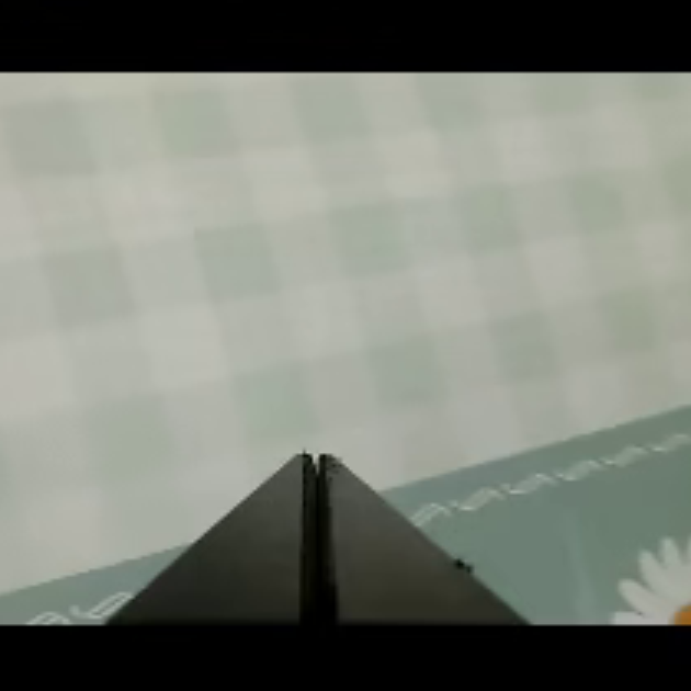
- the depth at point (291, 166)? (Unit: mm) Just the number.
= 440
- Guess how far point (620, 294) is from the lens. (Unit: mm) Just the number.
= 504
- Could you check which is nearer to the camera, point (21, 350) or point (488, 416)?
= point (21, 350)
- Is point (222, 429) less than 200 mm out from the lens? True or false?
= false
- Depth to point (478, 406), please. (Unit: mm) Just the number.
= 458
